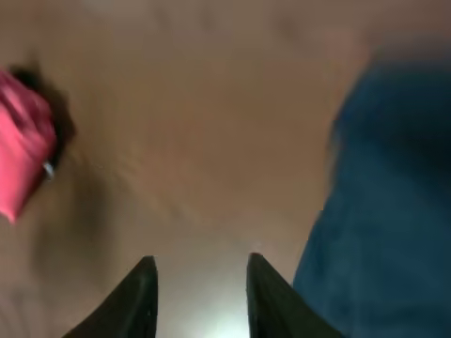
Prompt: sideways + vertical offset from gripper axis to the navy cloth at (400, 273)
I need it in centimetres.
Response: It's 15.9cm to the right and 10.6cm down.

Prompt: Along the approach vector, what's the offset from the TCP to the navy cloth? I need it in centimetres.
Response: 11.3cm.

